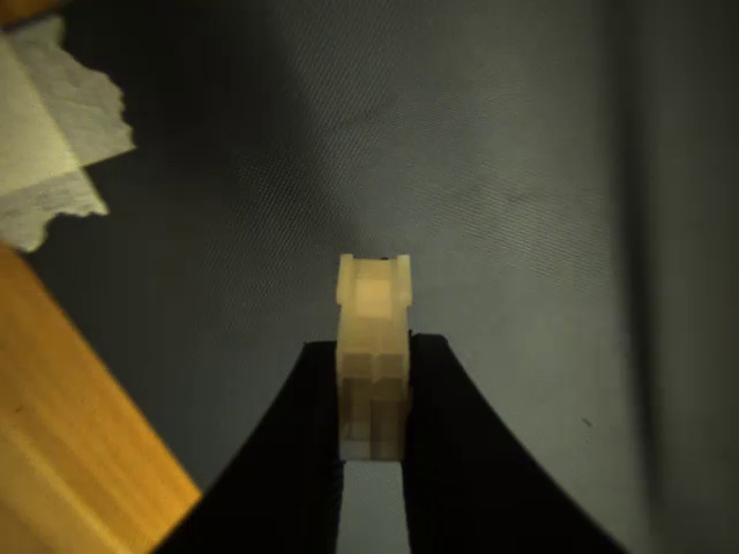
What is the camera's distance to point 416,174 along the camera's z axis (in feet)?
0.62

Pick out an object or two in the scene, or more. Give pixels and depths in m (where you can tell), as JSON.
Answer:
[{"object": "white terminal", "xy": [374, 347]}, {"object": "grey mat", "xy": [520, 209], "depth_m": 0.196}, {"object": "wooden table", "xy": [80, 439], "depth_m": 0.227}]

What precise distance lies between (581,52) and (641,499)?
0.17m

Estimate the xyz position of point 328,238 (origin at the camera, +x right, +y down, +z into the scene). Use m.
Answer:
(-0.012, -0.011, 0.197)

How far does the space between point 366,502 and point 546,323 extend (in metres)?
0.09

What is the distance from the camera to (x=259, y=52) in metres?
0.17

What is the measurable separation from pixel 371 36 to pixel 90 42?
0.217ft

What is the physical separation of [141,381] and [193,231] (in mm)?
56

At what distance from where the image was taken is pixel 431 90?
176 mm

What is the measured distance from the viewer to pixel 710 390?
0.23m

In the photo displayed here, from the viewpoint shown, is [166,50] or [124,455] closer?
[166,50]

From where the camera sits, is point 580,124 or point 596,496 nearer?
point 580,124

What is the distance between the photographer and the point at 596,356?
8.83 inches

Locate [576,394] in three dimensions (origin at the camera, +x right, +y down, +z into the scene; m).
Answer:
(0.068, 0.038, 0.232)

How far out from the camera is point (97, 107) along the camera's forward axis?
0.573 feet

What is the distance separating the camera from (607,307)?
215 mm

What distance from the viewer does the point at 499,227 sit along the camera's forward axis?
19.8 centimetres
